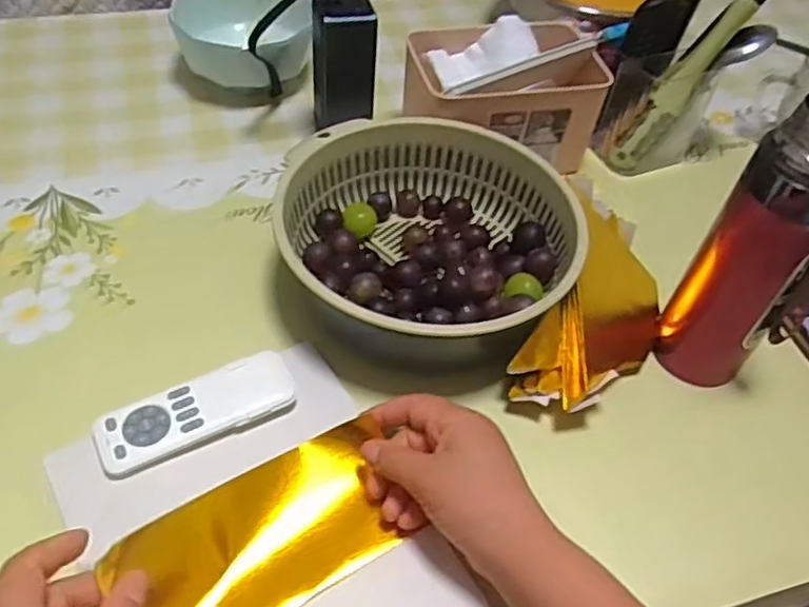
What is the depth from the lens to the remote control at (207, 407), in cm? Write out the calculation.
Edge pixels: (96, 453), (291, 375)
True size parallel to the image plane ≈ 13.9 cm
Size in pixels = √((291 − 96)² + (453 − 375)²) = 210 px
Focal length ≈ 700 px
Distance from the camera = focal length × true size / size in pixels = 700 × 13.9 / 210 = 46.3 cm
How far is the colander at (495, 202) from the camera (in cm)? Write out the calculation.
Edge pixels: (273, 240), (588, 240)
True size parallel to the image plane ≈ 24.4 cm
Size in pixels = 588 − 273 = 315 px
Distance from the camera = focal length × true size / size in pixels = 700 × 24.4 / 315 = 54.2 cm
